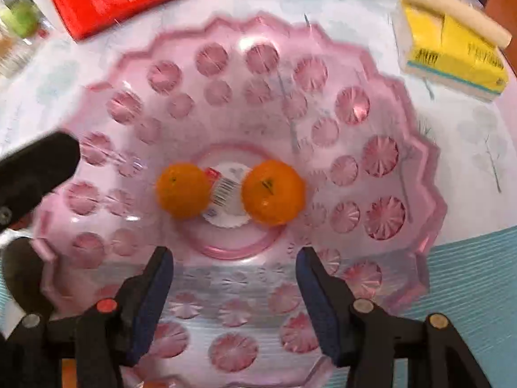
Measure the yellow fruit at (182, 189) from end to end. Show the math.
True size ≈ 4.0 cm
Opposite edges: (161, 174), (206, 207)
Size in the image = √((206 − 161)² + (207 − 174)²) = 56 px
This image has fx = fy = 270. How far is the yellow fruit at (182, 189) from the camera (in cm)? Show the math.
Depth = focal length × true size ÷ size in the image = 270 × 4.0 ÷ 56 = 19.3 cm
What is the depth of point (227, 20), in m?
0.20
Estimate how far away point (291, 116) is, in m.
0.22
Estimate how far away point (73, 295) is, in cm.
14.3
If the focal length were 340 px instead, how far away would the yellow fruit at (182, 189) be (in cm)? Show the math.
Depth = focal length × true size ÷ size in the image = 340 × 4.0 ÷ 56 = 24.3 cm
